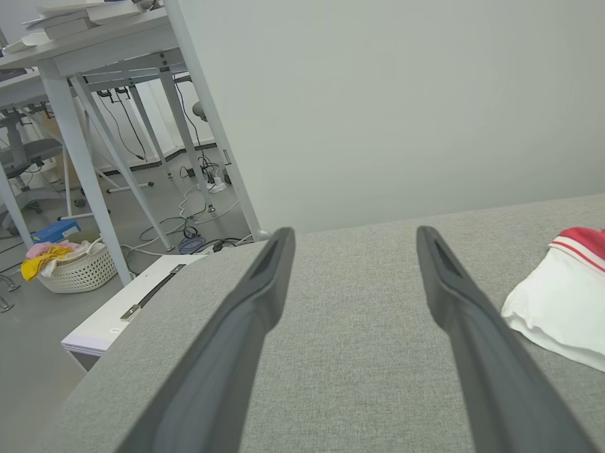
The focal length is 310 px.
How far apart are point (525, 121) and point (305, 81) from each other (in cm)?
42.7

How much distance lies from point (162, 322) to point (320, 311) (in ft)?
0.666

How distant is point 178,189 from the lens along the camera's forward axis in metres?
2.201

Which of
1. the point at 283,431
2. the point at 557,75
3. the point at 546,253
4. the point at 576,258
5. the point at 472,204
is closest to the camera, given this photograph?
the point at 283,431

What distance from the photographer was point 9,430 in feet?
2.587

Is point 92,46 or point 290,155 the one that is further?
point 92,46

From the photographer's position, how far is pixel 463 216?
409mm

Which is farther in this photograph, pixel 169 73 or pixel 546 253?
pixel 169 73

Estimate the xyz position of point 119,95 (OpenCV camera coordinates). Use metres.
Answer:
(-1.269, -0.914, 2.244)

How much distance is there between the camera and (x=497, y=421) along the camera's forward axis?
51 mm

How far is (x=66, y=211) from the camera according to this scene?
7.441 ft

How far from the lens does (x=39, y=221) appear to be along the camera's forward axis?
7.314 feet

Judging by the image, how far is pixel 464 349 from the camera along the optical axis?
67mm

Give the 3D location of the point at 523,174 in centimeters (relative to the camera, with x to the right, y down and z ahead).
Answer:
(45.7, -10.8, 57.8)

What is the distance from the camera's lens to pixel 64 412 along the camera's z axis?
0.317 m

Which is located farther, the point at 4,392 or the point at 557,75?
the point at 4,392

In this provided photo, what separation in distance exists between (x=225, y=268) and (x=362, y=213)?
0.361 m

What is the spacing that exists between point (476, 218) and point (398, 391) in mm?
271

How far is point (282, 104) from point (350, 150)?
0.535ft

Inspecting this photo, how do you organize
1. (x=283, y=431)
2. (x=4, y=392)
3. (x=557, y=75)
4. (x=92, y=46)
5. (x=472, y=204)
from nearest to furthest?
(x=283, y=431) → (x=557, y=75) → (x=472, y=204) → (x=92, y=46) → (x=4, y=392)

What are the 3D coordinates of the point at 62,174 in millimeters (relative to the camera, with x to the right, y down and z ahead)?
(-1785, -392, 2462)

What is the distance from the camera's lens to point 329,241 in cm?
44.3

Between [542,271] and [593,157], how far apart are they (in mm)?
477
